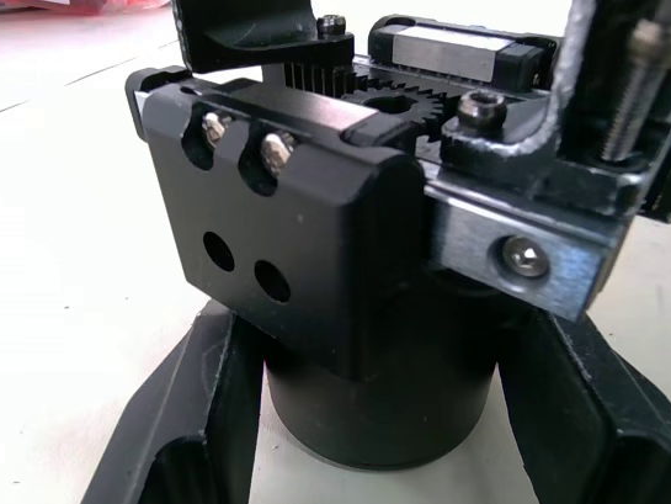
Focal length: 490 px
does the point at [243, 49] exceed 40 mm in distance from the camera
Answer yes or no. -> Yes.
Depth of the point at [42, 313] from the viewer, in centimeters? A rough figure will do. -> I'd say 13 cm.
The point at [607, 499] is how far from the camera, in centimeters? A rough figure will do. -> It's 6 cm away.
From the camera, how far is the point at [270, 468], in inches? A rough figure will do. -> Depth: 4 in.
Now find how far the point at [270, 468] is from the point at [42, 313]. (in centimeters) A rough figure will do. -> Around 8 cm, point to point.
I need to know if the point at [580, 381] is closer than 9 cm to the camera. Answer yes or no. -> Yes.
